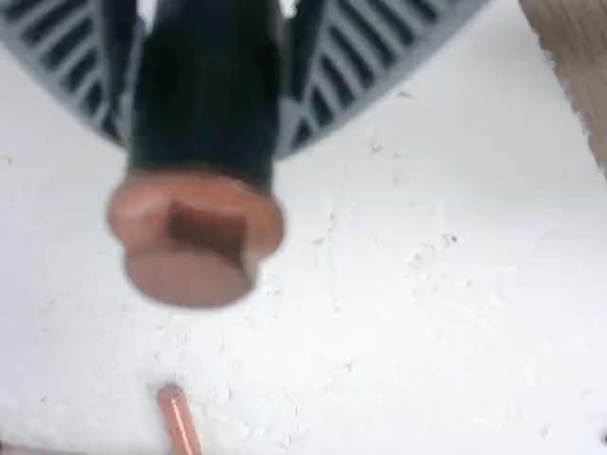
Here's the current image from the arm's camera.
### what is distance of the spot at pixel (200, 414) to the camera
approx. 22.3 centimetres

